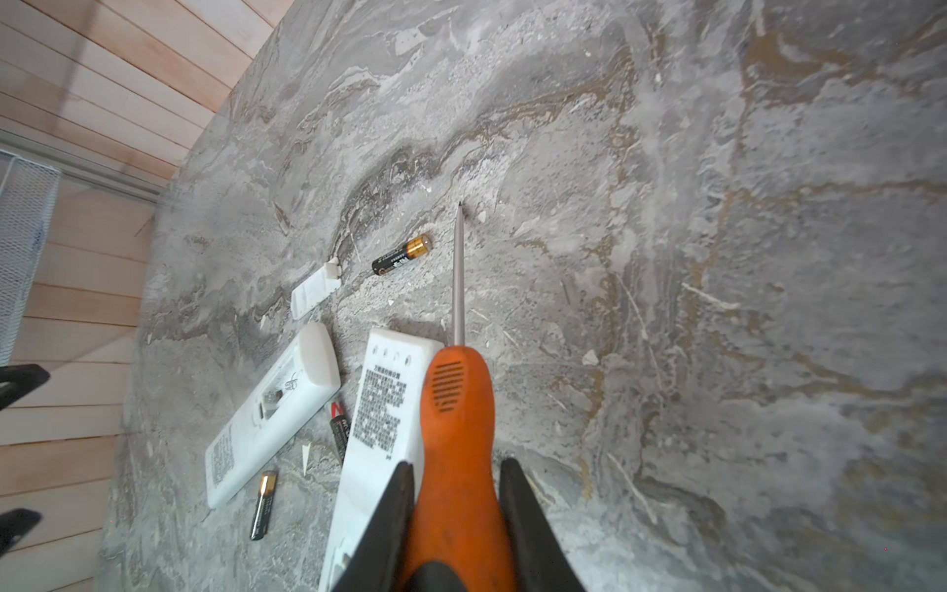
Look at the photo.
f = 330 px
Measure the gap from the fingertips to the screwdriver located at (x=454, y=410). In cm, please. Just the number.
2.4
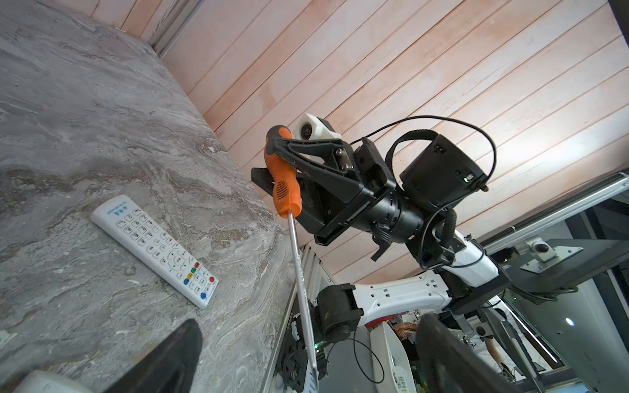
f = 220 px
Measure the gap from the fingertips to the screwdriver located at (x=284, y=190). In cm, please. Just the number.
9.8
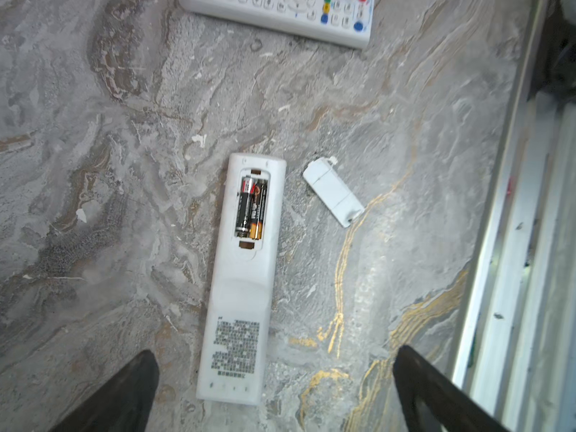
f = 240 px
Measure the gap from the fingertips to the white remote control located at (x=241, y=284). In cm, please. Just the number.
9.6
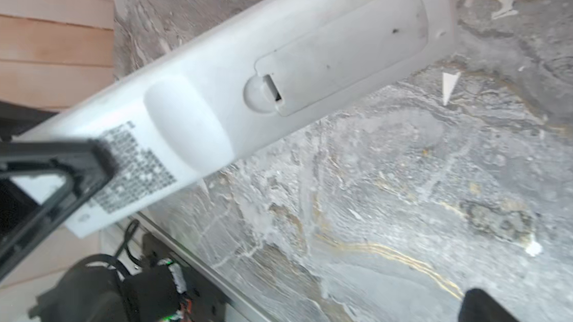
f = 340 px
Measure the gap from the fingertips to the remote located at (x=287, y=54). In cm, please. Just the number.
7.4
